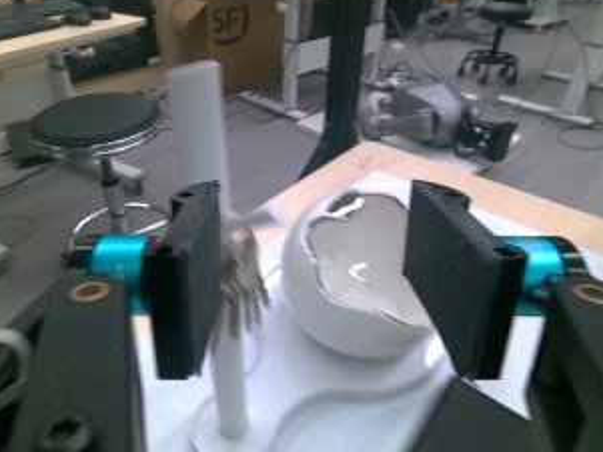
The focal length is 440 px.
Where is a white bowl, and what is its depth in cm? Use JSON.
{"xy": [387, 327], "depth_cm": 28.7}
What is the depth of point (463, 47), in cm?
340.6
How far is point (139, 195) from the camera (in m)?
1.712
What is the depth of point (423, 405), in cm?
32.5
